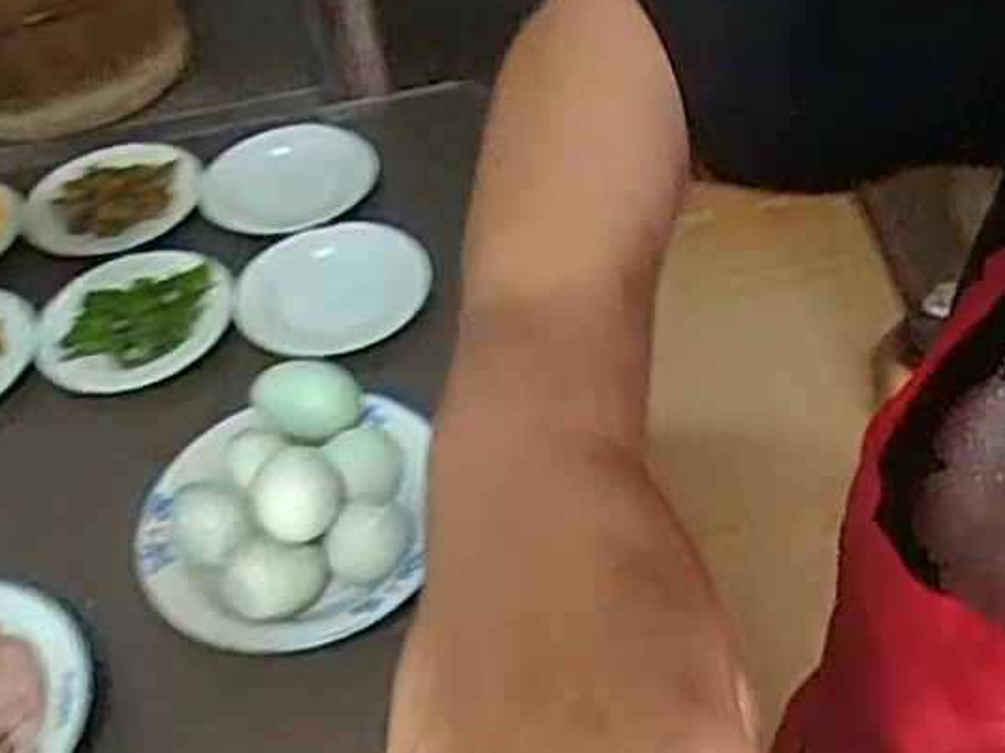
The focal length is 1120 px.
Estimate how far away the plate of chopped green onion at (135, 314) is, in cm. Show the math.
Endpoints: (35, 355), (233, 295)
Real size ≈ 13.7 cm
Size in the image = √((233 - 35)² + (355 - 295)²) = 207 px
Distance from the camera = focal length × real size / size in the image = 1120 × 13.7 / 207 = 74.1 cm
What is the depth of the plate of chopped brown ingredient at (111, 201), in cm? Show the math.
Endpoints: (22, 226), (201, 177)
Real size ≈ 13.7 cm
Size in the image = √((201 - 22)² + (226 - 177)²) = 186 px
Distance from the camera = focal length × real size / size in the image = 1120 × 13.7 / 186 = 82.5 cm
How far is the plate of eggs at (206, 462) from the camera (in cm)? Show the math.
Endpoints: (135, 528), (422, 528)
Real size ≈ 15.1 cm
Size in the image = 422 - 135 = 287 px
Distance from the camera = focal length × real size / size in the image = 1120 × 15.1 / 287 = 58.9 cm
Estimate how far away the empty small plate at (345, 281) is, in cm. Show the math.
Endpoints: (233, 318), (431, 266)
Real size ≈ 13.9 cm
Size in the image = √((431 - 233)² + (318 - 266)²) = 205 px
Distance from the camera = focal length × real size / size in the image = 1120 × 13.9 / 205 = 75.9 cm
